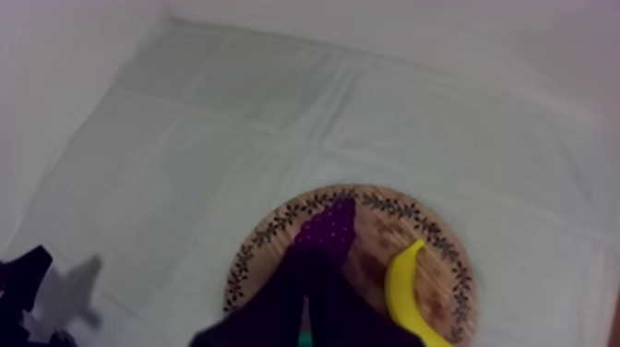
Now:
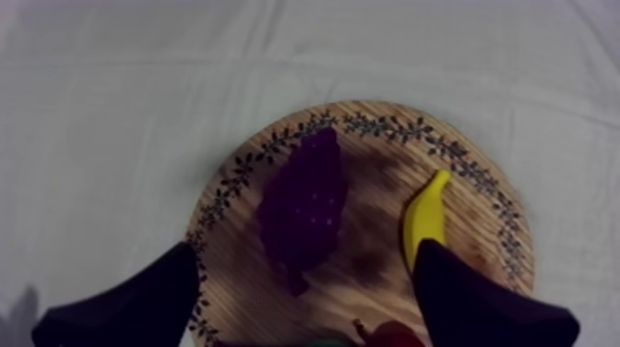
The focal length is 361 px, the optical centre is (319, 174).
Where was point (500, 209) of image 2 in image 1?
[457, 272]
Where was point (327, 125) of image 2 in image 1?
[351, 197]
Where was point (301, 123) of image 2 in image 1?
[335, 192]
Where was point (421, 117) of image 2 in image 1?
[413, 203]
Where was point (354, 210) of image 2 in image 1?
[357, 255]
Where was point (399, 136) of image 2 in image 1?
[397, 212]
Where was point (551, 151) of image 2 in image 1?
[506, 241]
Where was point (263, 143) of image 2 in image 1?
[307, 200]
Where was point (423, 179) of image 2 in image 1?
[406, 243]
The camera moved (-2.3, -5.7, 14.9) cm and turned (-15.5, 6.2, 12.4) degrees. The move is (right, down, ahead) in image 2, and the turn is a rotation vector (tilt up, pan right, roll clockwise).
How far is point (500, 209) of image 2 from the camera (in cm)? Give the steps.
In image 1: (457, 272)
Lens distortion: too large to triangulate
Estimated depth ≈ 27.3 cm
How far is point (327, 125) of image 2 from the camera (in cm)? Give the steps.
In image 1: (351, 197)
Lens distortion: small
Corrected for the turn = (351, 197) rotated by (15.5, -6.2, -12.4) degrees = (306, 96)
Disparity in y = 96 − 125 = -29 px
Pixels from centre = 96 − 174 = -78 px
Depth = (focal length × move down − pixels from centre × move ahead) / disparity = (361 × (-5.7) − (-78) × 14.9) / (-29) = (-2057.7 − (-1162.2)) / (-29) = -895.5 / (-29) = 30.9 cm
